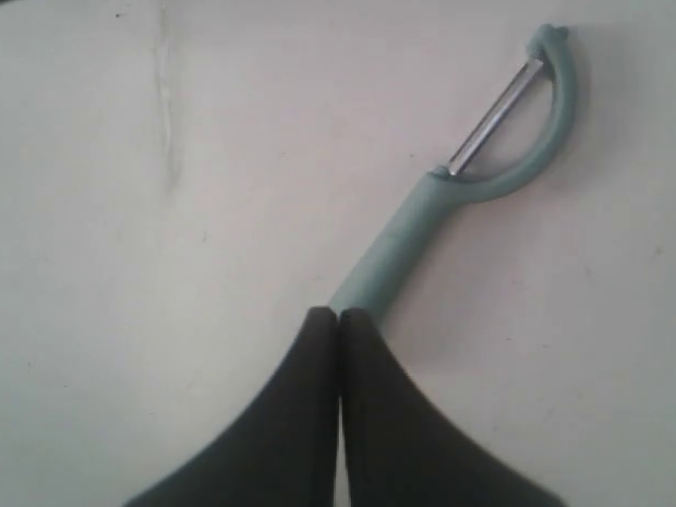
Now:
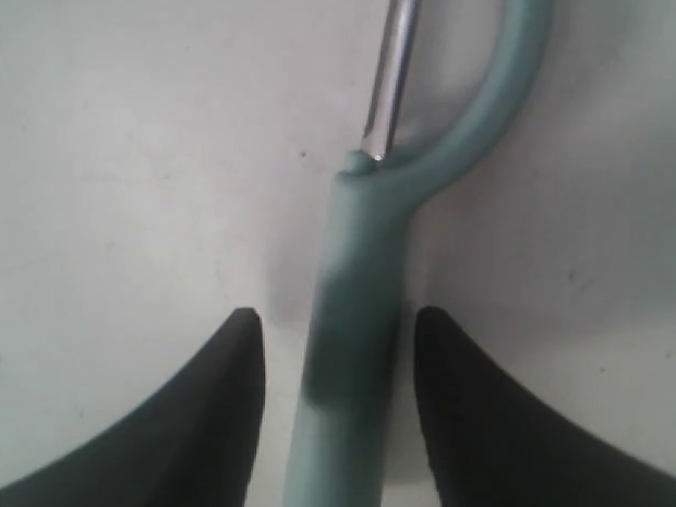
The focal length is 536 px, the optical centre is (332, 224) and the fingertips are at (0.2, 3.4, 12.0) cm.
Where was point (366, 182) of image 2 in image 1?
[442, 181]
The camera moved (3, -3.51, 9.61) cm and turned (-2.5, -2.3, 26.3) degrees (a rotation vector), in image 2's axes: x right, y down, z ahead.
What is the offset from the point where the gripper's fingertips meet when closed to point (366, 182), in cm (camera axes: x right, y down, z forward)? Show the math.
In image 1: (442, 181)
Lens distortion: small
Without the rotation = (442, 181) rotated by (2.5, 2.3, -26.3) degrees = (428, 108)
Shift in y = 108 - 182 = -74 px
Pixels from centre = 108 - 224 = -116 px
Depth = (focal length * move down - pixels from centre * move ahead) / shift = (536 * (-3.51) - (-116) * 9.61) / (-74) = (-1881.36 - (-1114.76)) / (-74) = -766.6 / (-74) = 10.4 cm
Right of the camera = (x - centre x) * depth / focal length = (366 - 332) * 10.4 / 536 = 0.7 cm
Down from the camera = (y - centre y) * depth / focal length = (182 - 224) * 10.4 / 536 = -0.8 cm
From the fingertips = (right, down, depth) - fingertips = (0.7, -0.8, 10.4) - (0.2, 3.4, 12.0) = (0.5, -4.2, -1.6) cm
Between the fingers? no
